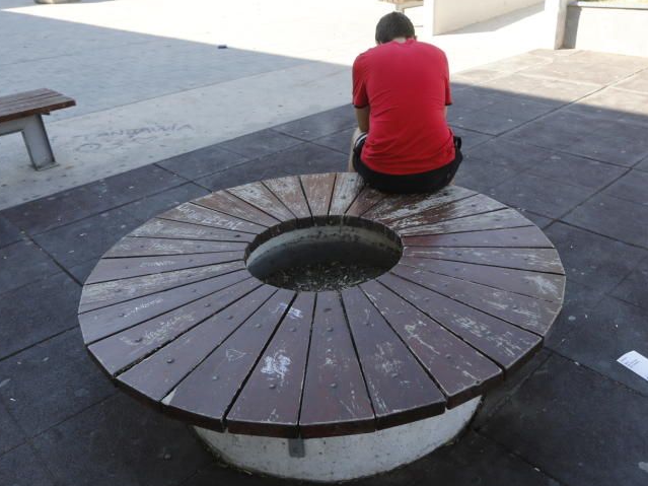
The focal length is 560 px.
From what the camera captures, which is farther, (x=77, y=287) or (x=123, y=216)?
(x=123, y=216)

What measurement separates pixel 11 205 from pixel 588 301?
4.38m

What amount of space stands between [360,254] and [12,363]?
1.83 m

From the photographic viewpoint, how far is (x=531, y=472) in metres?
2.11

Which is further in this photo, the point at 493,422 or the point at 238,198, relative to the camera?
the point at 238,198

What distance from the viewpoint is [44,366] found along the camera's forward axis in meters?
2.89

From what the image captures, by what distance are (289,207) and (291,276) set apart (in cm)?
44

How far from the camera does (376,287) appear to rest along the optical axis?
215 cm

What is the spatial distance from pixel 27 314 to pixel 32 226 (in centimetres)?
124

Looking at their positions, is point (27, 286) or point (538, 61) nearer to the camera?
point (27, 286)

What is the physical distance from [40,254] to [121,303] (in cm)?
213

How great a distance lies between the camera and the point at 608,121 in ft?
19.1

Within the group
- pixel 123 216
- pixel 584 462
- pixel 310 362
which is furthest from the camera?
pixel 123 216

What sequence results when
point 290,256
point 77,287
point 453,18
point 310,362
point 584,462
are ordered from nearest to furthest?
1. point 310,362
2. point 584,462
3. point 290,256
4. point 77,287
5. point 453,18

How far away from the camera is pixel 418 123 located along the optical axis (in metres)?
2.76

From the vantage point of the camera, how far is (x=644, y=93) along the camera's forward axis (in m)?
6.67

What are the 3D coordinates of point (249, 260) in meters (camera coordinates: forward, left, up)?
(2.61, 0.34, -0.08)

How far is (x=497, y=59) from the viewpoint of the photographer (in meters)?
8.85

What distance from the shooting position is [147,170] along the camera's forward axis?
525 cm

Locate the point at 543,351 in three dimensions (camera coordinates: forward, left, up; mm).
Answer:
(2742, -1102, -546)

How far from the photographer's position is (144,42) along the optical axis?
11371mm

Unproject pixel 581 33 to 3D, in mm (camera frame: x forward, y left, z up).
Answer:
(9070, -4284, 3467)

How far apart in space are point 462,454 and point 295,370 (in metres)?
0.90
